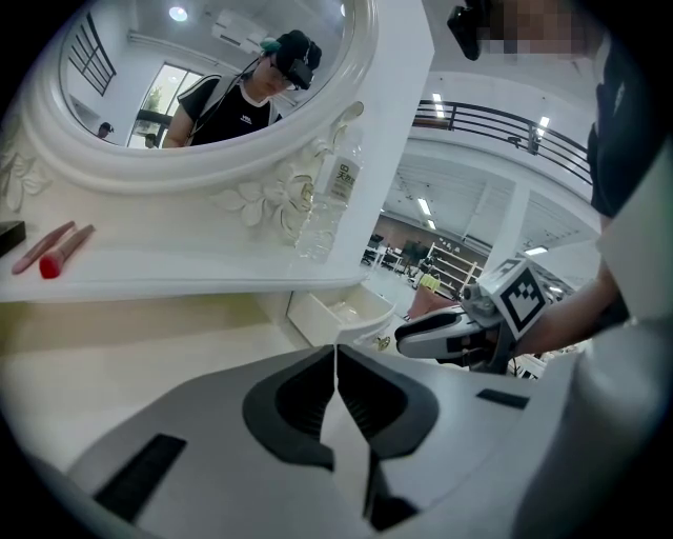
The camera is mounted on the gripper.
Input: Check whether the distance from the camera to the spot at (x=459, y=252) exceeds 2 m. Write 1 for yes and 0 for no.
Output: 1
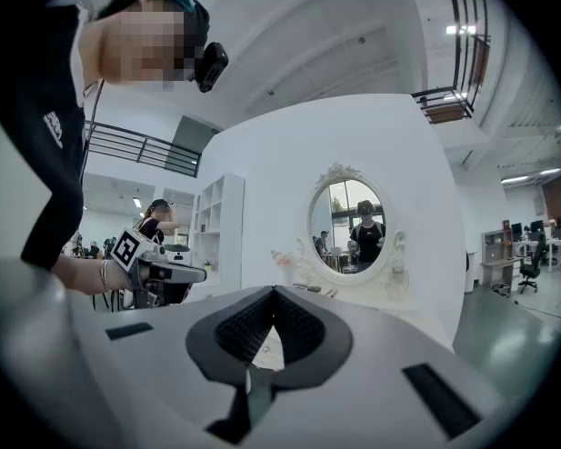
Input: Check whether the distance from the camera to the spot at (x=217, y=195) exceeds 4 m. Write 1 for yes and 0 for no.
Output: 0
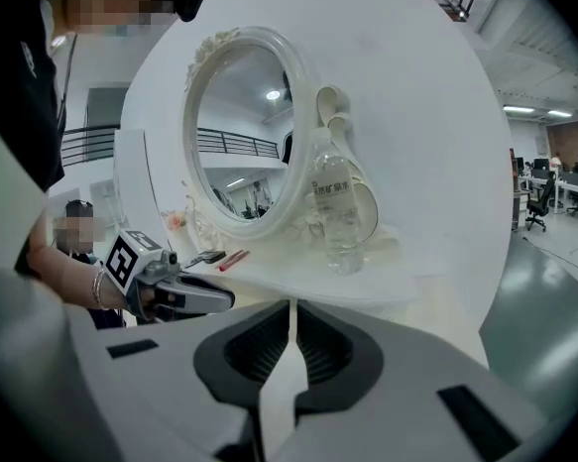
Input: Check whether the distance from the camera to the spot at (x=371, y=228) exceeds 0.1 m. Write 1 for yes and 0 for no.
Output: 1
